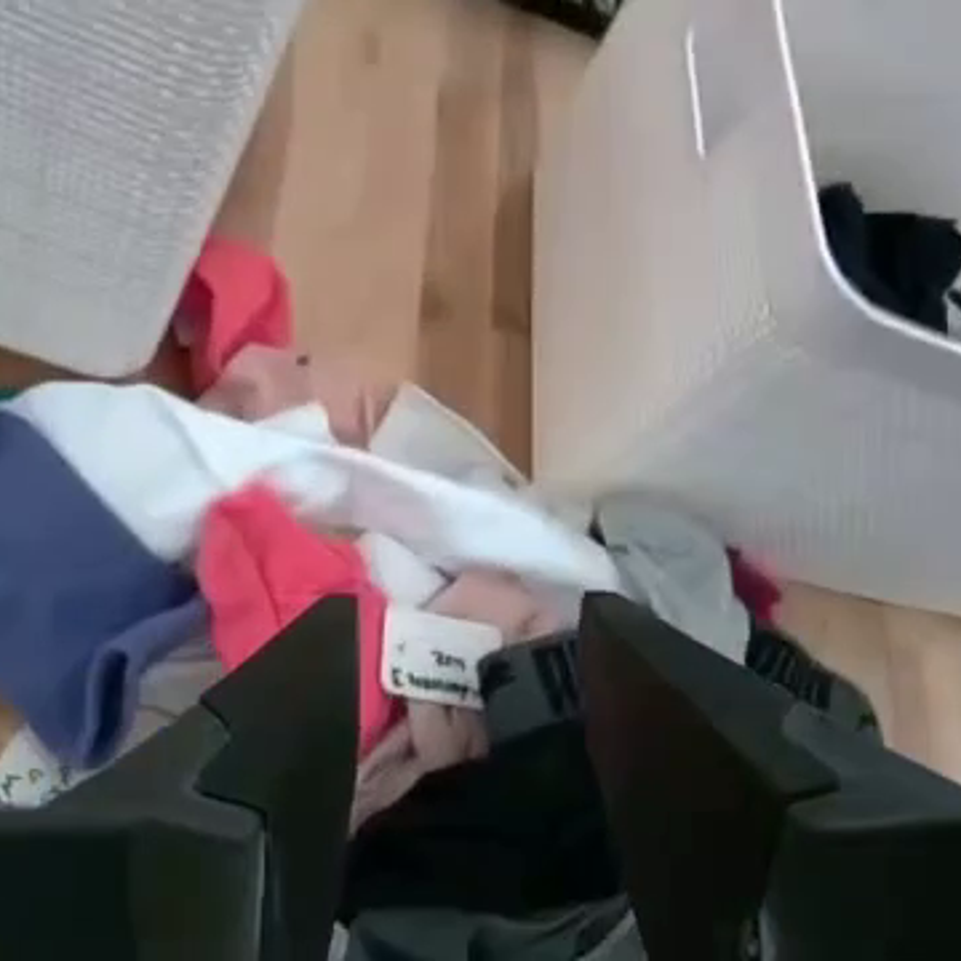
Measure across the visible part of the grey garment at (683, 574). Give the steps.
Physical size ≈ 7.6 cm
Edges: (596, 516), (747, 617)
Size in the image = √((747 − 596)² + (617 − 516)²) = 182 px
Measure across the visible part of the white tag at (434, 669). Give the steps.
Physical size ≈ 3.2 cm
Edges: (429, 699), (445, 618)
Size in the image = √((445 − 429)² + (699 − 618)²) = 83 px
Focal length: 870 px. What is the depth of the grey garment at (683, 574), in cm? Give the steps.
Distance = focal length × physical size ÷ size in the image = 870 × 7.6 ÷ 182 = 36.3 cm
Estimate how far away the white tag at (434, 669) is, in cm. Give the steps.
Distance = focal length × physical size ÷ size in the image = 870 × 3.2 ÷ 83 = 33.5 cm
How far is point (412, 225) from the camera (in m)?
0.506
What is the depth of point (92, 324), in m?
0.327
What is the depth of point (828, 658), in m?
0.480
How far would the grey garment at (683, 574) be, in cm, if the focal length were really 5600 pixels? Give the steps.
Distance = focal length × physical size ÷ size in the image = 5600 × 7.6 ÷ 182 = 233.8 cm
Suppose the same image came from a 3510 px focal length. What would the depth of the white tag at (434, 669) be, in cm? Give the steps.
Distance = focal length × physical size ÷ size in the image = 3510 × 3.2 ÷ 83 = 135.3 cm
